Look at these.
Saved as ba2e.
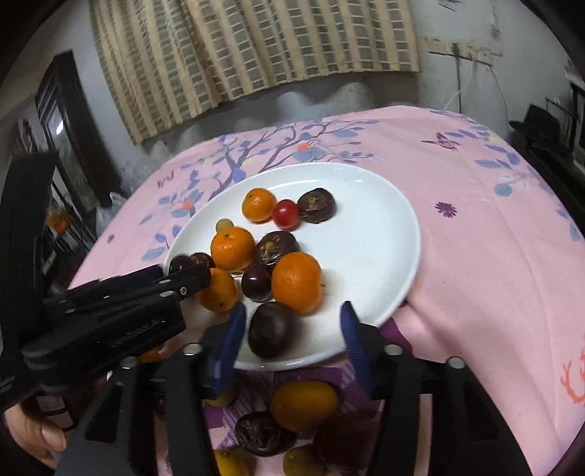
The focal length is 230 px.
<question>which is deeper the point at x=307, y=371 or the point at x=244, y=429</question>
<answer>point at x=307, y=371</answer>
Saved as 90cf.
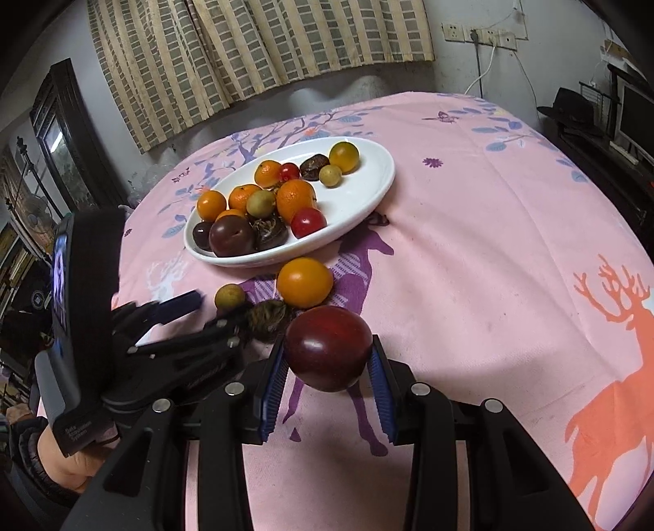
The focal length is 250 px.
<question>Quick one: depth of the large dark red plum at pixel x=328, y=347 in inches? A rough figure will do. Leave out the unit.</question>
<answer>4</answer>
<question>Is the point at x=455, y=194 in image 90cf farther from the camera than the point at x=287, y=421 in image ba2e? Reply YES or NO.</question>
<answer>YES</answer>
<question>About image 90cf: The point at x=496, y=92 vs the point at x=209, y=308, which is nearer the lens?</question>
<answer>point at x=209, y=308</answer>
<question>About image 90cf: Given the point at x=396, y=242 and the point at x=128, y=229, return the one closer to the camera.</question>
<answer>point at x=396, y=242</answer>
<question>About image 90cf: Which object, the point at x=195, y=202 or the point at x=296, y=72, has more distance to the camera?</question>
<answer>point at x=296, y=72</answer>
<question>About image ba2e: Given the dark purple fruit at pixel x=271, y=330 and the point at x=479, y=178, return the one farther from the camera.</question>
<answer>point at x=479, y=178</answer>
